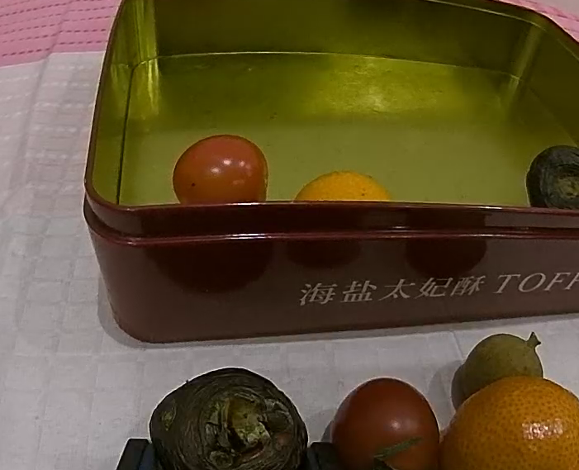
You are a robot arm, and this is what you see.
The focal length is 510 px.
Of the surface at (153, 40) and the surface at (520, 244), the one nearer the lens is the surface at (520, 244).
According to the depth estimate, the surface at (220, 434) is 10.3 cm from the camera.
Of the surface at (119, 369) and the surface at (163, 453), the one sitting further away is the surface at (119, 369).
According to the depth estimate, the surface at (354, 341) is 14.8 cm from the camera.
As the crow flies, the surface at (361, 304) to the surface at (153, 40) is 18.1 cm.
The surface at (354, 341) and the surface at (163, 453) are 6.7 cm apart.
